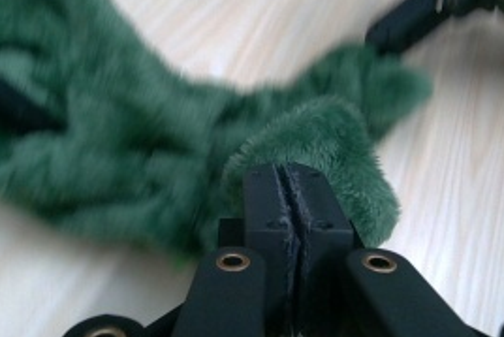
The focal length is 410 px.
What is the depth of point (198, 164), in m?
0.19
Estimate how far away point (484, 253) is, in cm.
20.9
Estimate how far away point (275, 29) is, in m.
0.28
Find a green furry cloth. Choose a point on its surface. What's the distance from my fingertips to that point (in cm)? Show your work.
Where the fingertips would meet: at (279, 198), depth ≈ 11.4 cm
Green furry cloth: at (126, 172), depth ≈ 18.0 cm
Forward = object depth - fingertip depth = 18.0 - 11.4 = 6.6 cm
Right of the fingertips ≈ -6.1 cm
Down from the fingertips ≈ -0.7 cm
Distance = √(forward² + right² + down²) = √(6.6² + (-6.1)² + (-0.7)²) = 9.0 cm
